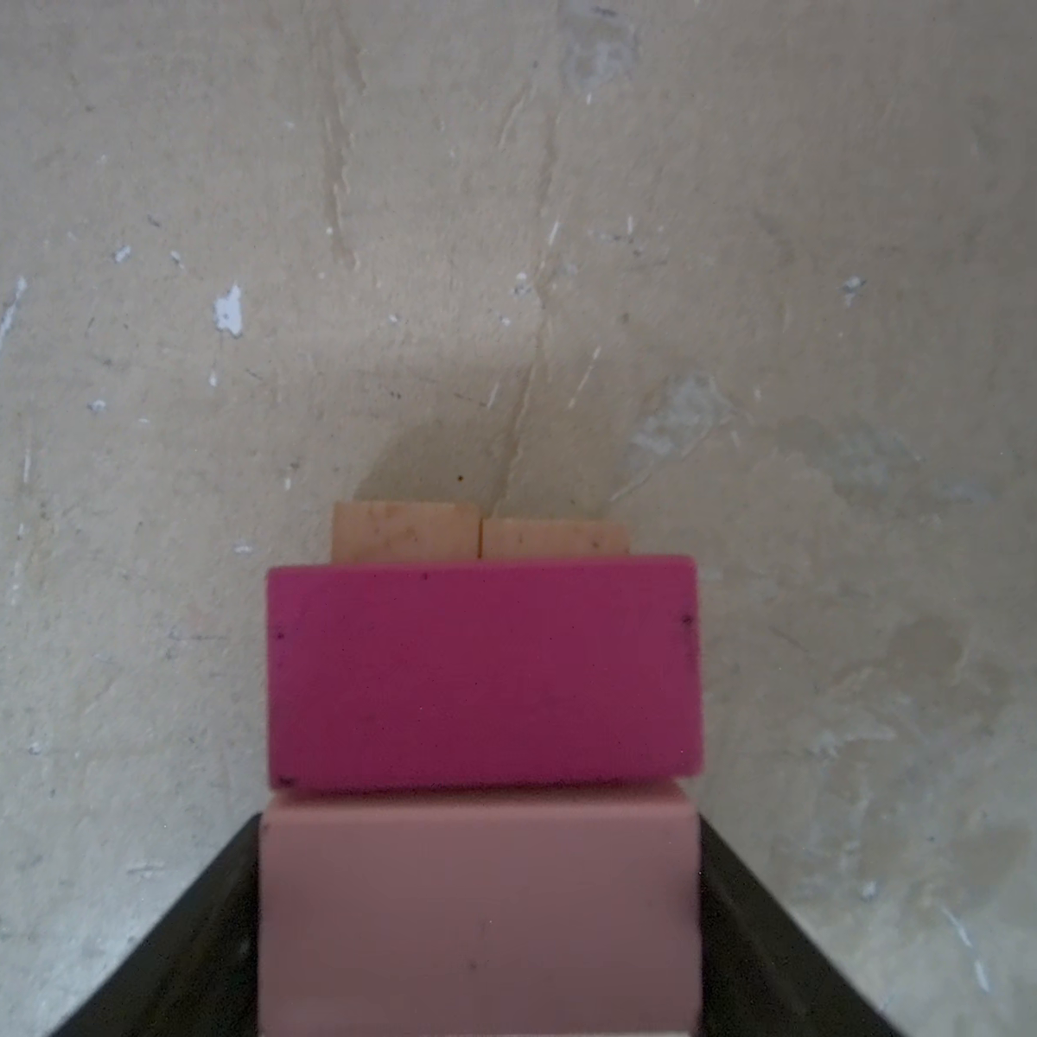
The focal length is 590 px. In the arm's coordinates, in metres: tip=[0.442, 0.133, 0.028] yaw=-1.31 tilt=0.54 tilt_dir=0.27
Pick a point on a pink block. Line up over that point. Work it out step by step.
Pink block: pixel (452, 912)
Going straight down, the gripper lands at: (464, 848)
Error right in the picture ≈ -0.001 m
Error up in the picture ≈ -0.001 m
Picture right, in the arm's axes = (cos(yaw), sin(yaw)) = (cos(-1.31), sin(-1.31)) = (0.258, -0.966)
Picture up, in the arm's axes = (-sin(yaw), cos(yaw)) = (0.966, 0.258)
Move = error right × picture right + error up × picture up = -0.001 × (0.258, -0.966) + (-0.001) × (0.966, 0.258) = (-0.001, 0.001) m
Goal = tip + move = (0.442, 0.133) + (-0.001, 0.001) = (0.441, 0.134) m
Distance to move = √((-0.001)² + 0.001²) = 0.001 m
Lined up already (within 0.02 m)? 0.001 < 0.02, so yes
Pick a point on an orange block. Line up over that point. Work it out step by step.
Orange block: pixel (383, 531)
Going straight down, the gripper lands at: (464, 848)
Error right in the picture ≈ -0.013 m
Error up in the picture ≈ 0.048 m
Picture right, in the arm's axes = (cos(yaw), sin(yaw)) = (cos(-1.31), sin(-1.31)) = (0.258, -0.966)
Picture up, in the arm's axes = (-sin(yaw), cos(yaw)) = (0.966, 0.258)
Move = error right × picture right + error up × picture up = -0.013 × (0.258, -0.966) + 0.048 × (0.966, 0.258) = (0.043, 0.025) m
Goal = tip + move = (0.442, 0.133) + (0.043, 0.025) = (0.485, 0.158) m
Distance to move = √(0.043² + 0.025²) = 0.050 m
Lined up already (within 0.02 m)? 0.050 ≥ 0.02, so no
